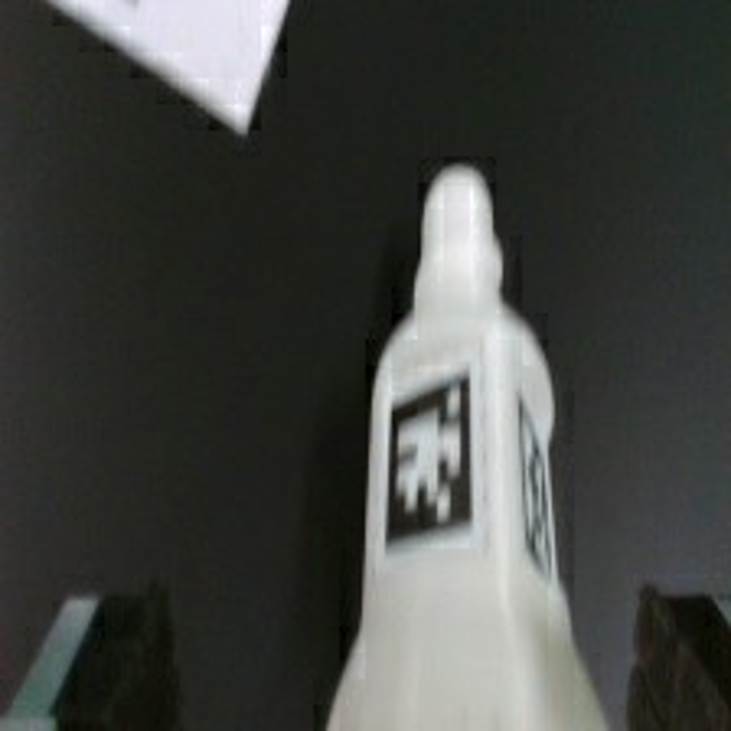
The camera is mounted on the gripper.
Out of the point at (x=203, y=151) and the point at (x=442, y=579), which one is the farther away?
point at (x=203, y=151)
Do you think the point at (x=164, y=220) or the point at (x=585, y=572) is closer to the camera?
point at (x=585, y=572)
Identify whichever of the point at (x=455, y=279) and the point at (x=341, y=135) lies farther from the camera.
point at (x=341, y=135)
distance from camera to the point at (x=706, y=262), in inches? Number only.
6.8
